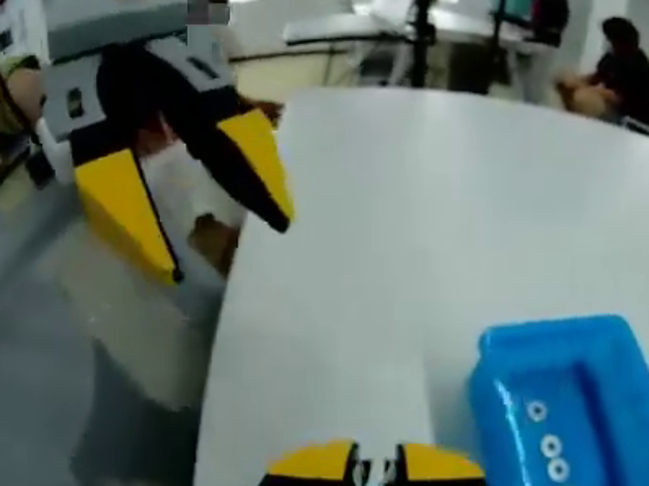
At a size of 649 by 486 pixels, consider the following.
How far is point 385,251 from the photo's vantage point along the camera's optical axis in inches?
11.93

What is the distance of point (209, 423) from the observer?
0.197m

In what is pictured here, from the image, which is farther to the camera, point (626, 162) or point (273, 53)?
point (273, 53)

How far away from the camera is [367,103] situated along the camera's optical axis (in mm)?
569

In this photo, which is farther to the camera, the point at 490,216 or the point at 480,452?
the point at 490,216

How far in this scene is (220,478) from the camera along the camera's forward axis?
170 millimetres

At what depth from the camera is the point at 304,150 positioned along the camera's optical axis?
1.468 ft

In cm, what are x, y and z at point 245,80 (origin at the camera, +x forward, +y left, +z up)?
(296.7, 78.7, 153.8)

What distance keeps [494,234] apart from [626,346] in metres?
0.177

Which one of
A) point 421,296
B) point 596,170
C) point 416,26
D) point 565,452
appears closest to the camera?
point 565,452

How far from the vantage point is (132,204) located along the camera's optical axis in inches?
3.46

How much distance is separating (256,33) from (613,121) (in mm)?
3569

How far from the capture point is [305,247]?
1.024ft

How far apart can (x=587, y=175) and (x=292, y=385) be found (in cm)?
50.2

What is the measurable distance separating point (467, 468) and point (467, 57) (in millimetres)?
2645

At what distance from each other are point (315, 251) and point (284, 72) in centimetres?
326.8

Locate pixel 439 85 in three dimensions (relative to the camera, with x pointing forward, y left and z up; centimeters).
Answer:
(226.5, -80.7, 118.7)

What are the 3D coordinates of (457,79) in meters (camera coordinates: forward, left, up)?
(2.208, -0.932, 1.238)

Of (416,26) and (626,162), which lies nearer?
(626,162)

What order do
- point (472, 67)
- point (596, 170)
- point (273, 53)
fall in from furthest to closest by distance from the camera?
point (273, 53) → point (472, 67) → point (596, 170)

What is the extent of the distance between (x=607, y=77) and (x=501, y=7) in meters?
0.738

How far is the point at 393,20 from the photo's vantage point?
624mm

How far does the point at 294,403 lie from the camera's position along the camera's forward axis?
20.7 cm
